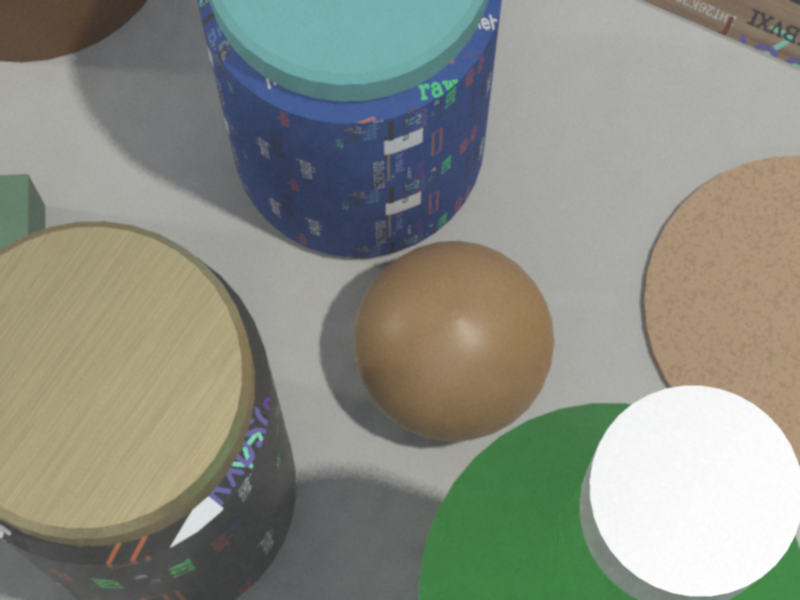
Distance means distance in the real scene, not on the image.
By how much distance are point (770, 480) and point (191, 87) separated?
36.8cm

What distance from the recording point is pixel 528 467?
14.83 inches

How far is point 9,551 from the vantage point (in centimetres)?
58.5

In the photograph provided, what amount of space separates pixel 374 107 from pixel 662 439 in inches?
8.58

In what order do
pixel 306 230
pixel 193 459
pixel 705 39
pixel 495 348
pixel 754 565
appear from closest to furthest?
pixel 754 565
pixel 193 459
pixel 495 348
pixel 306 230
pixel 705 39

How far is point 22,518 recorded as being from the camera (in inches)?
17.31

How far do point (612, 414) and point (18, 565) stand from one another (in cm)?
24.8

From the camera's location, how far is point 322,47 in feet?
1.561

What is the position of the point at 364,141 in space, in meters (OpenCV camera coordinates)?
(-0.009, -0.040, 0.505)

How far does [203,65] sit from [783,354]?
0.646 feet

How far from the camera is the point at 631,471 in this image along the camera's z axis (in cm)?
28.6

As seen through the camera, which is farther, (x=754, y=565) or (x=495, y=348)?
(x=495, y=348)

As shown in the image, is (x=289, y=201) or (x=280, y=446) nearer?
(x=280, y=446)

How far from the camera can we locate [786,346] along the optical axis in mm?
597

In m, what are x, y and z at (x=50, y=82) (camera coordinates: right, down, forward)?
(-0.108, -0.067, 0.624)

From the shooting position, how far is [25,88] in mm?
623

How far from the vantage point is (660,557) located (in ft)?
0.928
